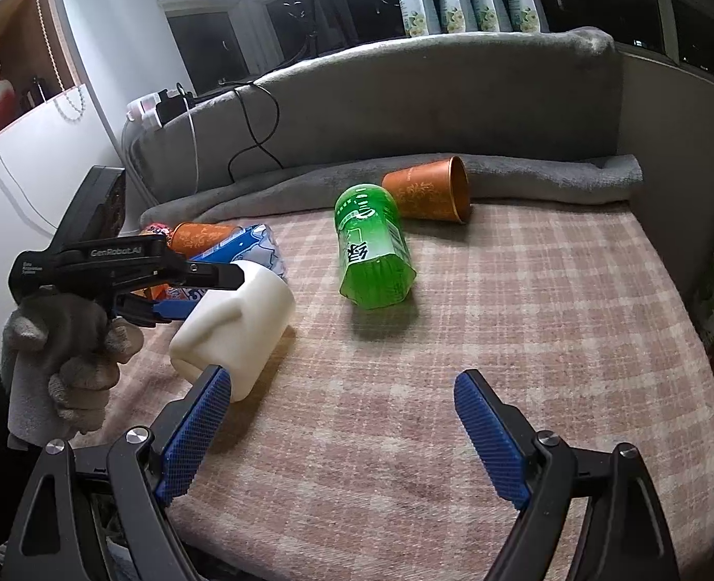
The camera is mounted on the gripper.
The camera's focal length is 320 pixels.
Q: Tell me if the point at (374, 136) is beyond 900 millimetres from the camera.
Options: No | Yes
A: No
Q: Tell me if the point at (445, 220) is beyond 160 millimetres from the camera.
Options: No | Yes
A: Yes
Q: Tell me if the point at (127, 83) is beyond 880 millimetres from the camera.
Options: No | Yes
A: No
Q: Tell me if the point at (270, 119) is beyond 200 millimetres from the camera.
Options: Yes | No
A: Yes
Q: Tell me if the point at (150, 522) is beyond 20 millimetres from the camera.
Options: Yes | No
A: Yes
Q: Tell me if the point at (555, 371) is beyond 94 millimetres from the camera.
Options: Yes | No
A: Yes
